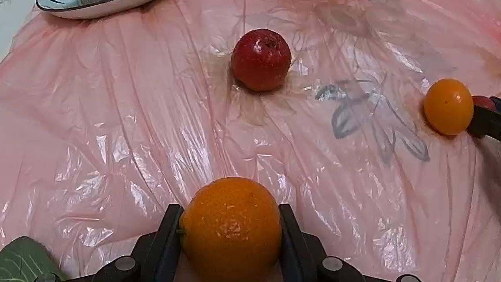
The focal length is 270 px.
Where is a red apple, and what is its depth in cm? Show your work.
Pixel: (260, 59)
Opposite edges: (233, 51), (288, 69)
Size in pixels = √((288 - 233)² + (69 - 51)²) = 58 px
Actual size ≈ 3.2 cm
Depth = focal length × actual size / size in pixels = 270 × 3.2 / 58 = 14.9 cm
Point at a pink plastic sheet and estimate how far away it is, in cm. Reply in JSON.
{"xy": [100, 123], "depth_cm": 13.6}
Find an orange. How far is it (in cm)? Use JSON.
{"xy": [231, 240], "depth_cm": 8.9}
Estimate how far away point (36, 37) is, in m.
0.19
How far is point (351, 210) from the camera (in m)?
0.12
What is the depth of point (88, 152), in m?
0.13
